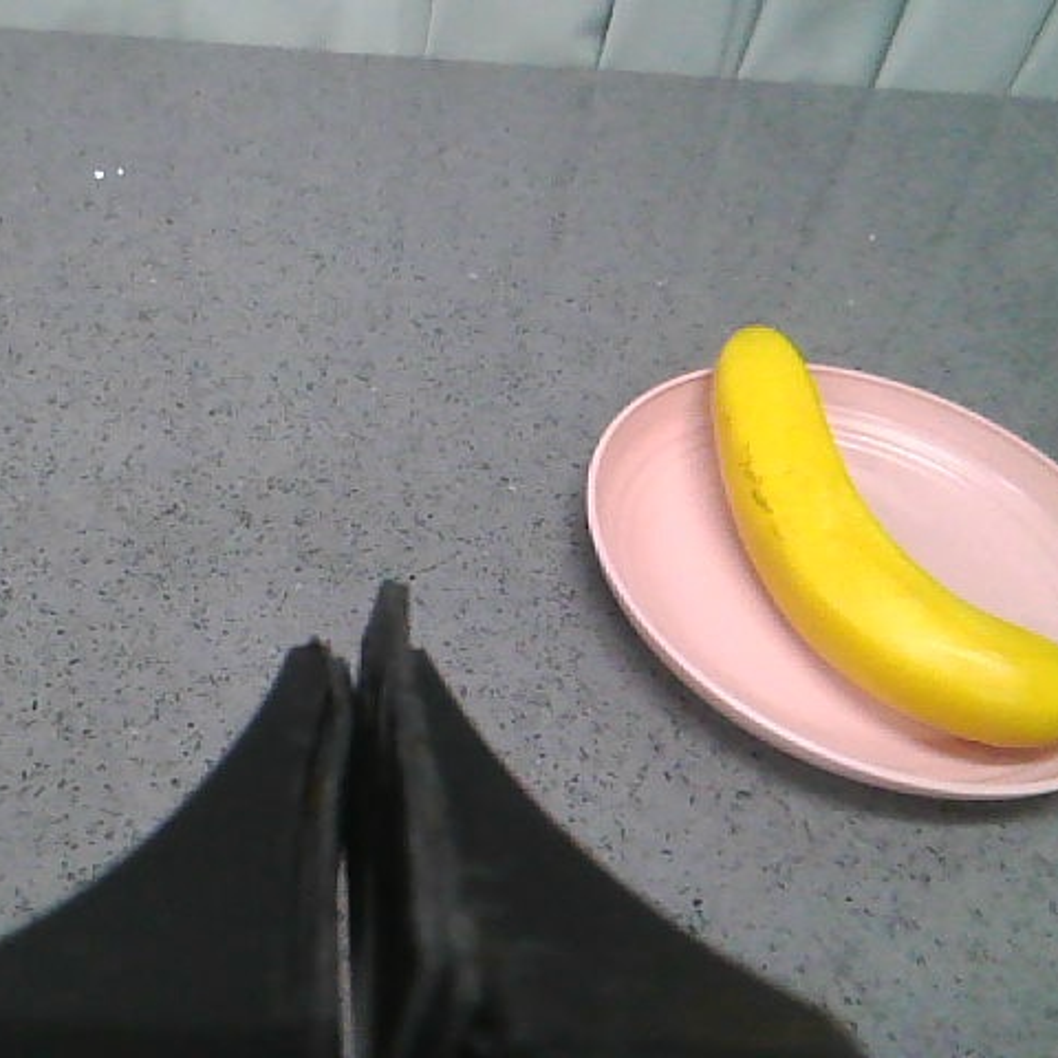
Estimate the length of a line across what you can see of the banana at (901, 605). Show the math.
True span ≈ 15.6 cm
Edge pixels: (712, 397), (1030, 746)
Span in pixels = √((1030 − 712)² + (746 − 397)²) = 472 px
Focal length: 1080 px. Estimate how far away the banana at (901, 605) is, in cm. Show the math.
Distance = focal length × true span ÷ span in pixels = 1080 × 15.6 ÷ 472 = 35.7 cm
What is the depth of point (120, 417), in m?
0.44
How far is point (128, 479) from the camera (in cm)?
41.2
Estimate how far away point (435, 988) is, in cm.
6.5
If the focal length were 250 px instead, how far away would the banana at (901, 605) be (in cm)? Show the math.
Distance = focal length × true span ÷ span in pixels = 250 × 15.6 ÷ 472 = 8.3 cm
